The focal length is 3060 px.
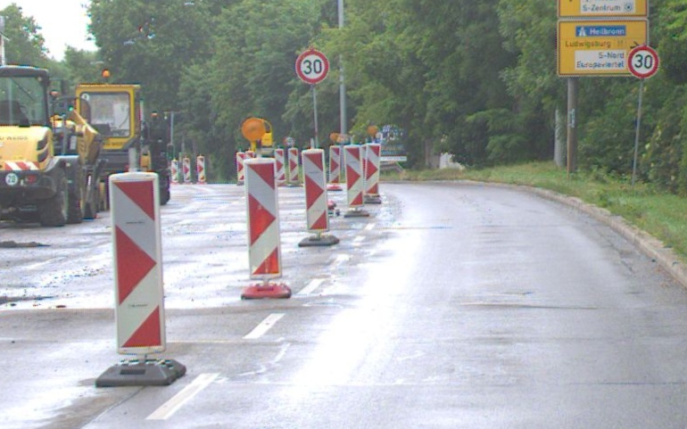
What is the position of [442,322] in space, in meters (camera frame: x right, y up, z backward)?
(0.75, -0.81, -23.23)

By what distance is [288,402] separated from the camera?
667 inches

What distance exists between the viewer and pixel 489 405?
54.3ft

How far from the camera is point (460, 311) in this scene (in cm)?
2433

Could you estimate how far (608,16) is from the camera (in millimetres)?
75434

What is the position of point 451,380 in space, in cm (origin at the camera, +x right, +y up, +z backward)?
(64, -98, -1820)

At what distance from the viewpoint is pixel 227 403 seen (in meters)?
16.8

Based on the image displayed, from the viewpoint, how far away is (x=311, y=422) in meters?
15.9

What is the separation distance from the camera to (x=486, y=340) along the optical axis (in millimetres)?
21240

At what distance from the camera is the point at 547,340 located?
69.6ft

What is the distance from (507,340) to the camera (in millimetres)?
21211
